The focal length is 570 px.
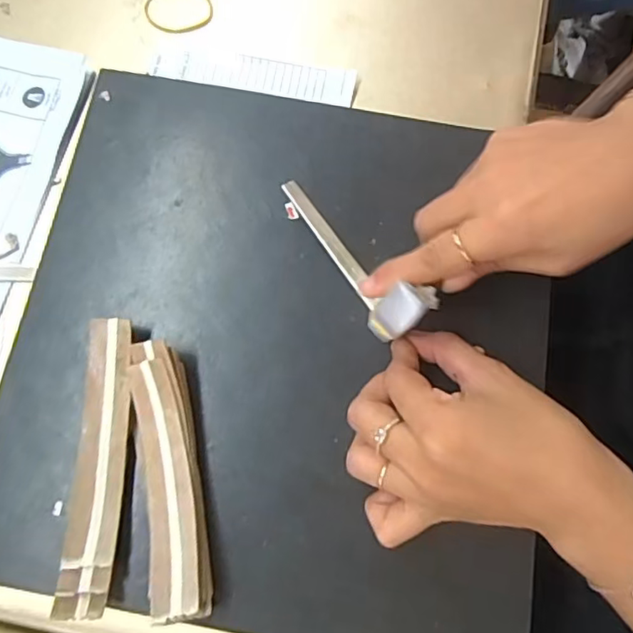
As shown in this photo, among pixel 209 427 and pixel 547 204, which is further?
pixel 209 427

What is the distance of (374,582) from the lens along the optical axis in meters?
0.32

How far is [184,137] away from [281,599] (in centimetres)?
26.8

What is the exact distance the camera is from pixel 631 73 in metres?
0.30

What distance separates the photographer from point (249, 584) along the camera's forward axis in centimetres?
32.0

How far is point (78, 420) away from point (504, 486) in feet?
0.75

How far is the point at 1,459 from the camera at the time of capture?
336 millimetres

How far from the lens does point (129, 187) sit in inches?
13.84

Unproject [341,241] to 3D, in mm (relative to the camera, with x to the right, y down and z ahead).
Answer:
(15, -47, 340)

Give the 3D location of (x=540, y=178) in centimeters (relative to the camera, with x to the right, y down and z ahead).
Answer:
(10.4, -6.4, 25.1)

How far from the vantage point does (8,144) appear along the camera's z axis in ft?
1.25

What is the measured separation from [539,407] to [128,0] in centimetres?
38.5

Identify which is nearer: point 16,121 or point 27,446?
point 27,446

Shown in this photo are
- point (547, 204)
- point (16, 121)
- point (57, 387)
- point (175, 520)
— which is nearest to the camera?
point (547, 204)

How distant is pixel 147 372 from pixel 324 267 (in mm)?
113

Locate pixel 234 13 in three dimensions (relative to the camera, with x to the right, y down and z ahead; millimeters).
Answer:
(-59, -221, 389)

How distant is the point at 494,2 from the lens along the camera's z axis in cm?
38.6

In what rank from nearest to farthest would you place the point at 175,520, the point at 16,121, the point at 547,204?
the point at 547,204, the point at 175,520, the point at 16,121

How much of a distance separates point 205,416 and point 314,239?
4.64 inches

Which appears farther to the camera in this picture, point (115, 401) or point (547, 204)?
point (115, 401)

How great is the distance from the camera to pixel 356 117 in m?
0.35

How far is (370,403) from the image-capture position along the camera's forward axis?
0.29 m

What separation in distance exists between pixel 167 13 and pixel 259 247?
19.7cm
